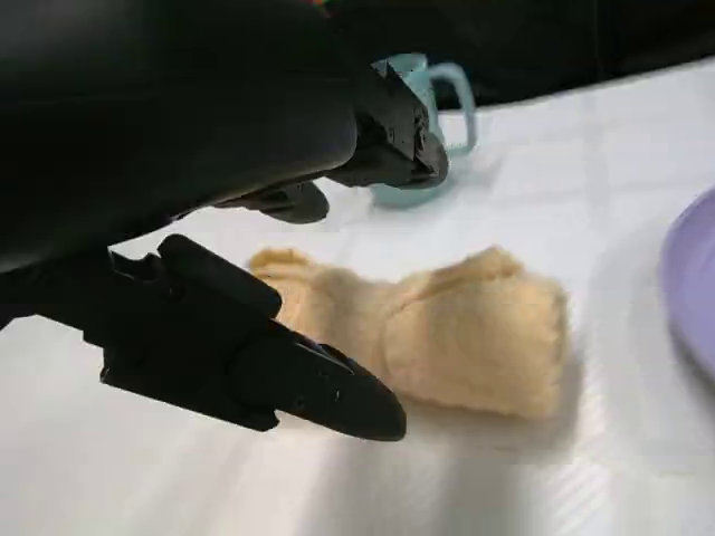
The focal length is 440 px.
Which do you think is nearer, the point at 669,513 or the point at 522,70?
the point at 669,513

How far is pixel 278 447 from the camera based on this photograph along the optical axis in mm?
237

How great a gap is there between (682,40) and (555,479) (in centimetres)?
75.3

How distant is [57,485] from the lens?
280 millimetres

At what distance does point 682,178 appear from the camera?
0.928ft

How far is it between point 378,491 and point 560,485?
7.7 centimetres

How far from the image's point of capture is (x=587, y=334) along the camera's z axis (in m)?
0.219

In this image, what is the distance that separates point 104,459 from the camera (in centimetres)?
28.2

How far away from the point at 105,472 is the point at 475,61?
80.7 cm

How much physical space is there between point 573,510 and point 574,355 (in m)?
0.074

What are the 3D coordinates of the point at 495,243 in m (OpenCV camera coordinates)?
(0.091, -0.018, 0.302)

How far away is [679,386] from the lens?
0.596 feet

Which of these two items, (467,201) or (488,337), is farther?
(467,201)

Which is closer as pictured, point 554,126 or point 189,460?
point 189,460

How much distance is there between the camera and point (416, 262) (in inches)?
12.65

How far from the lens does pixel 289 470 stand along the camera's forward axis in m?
0.223

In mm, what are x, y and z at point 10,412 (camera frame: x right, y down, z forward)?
(-303, 124, 374)

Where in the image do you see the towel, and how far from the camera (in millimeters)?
(447,328), 183 millimeters
